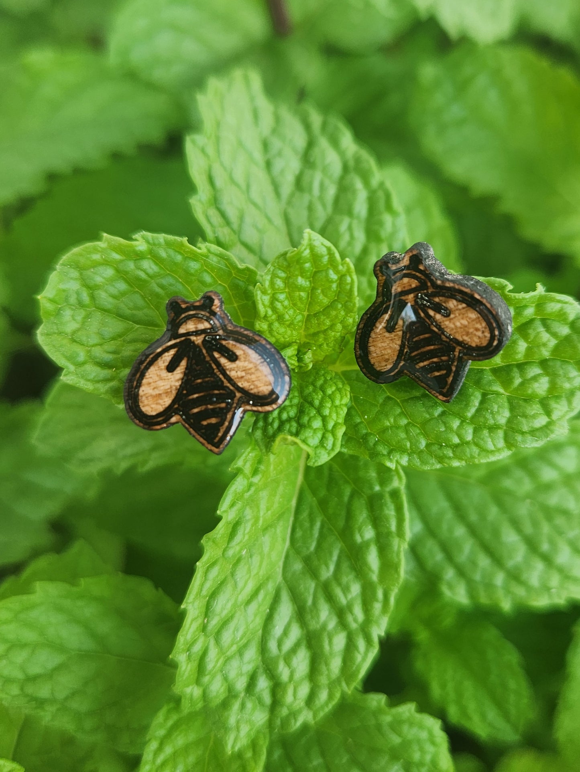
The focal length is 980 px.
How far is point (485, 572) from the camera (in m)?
0.09
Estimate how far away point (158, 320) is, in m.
0.08
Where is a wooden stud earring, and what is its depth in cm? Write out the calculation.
Position in the image: (205, 374)
Edge pixels: (125, 389), (284, 360)
Span in pixels = √((284 - 125)² + (389 - 360)²) = 162 px
Physical span ≈ 1.2 cm
Distance from the camera = focal length · physical span / span in pixels = 980 · 1.2 / 162 = 7.3 cm
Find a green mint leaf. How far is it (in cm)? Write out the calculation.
Position in the image: (289, 591)
Edge pixels: (224, 742), (349, 459)
Span in pixels = √((349 - 224)² + (742 - 459)²) = 309 px
Physical span ≈ 2.4 cm
Distance from the camera = focal length · physical span / span in pixels = 980 · 2.4 / 309 = 7.6 cm
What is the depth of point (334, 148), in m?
0.09
